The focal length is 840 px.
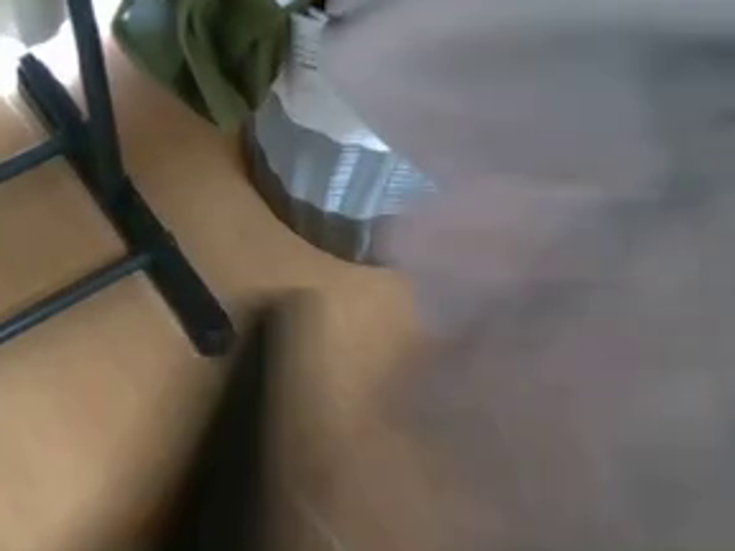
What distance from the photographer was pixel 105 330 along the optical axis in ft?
2.616

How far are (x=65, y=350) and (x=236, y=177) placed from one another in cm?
25.3

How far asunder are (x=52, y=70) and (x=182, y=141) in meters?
0.163

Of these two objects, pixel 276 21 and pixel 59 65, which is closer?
pixel 276 21

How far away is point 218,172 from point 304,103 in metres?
0.336

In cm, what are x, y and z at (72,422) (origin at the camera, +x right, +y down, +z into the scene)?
(-27.6, 13.5, 75.3)

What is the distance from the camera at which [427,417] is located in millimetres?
811

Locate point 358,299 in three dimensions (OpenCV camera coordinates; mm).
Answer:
(-13, 24, 854)

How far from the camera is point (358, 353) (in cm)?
82.9

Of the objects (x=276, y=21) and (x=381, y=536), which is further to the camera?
(x=381, y=536)

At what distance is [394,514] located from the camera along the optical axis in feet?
2.515

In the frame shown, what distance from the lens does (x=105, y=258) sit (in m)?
0.830

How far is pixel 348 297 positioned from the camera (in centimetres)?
85.2

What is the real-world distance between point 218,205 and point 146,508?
12.55 inches

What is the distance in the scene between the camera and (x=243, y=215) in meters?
0.872

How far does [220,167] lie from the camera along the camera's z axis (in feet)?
2.927

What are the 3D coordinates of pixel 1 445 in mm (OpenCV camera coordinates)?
(-336, 153, 734)

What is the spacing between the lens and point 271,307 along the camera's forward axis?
0.837 meters

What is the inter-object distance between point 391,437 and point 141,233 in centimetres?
31.6

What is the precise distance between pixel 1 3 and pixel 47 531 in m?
0.525
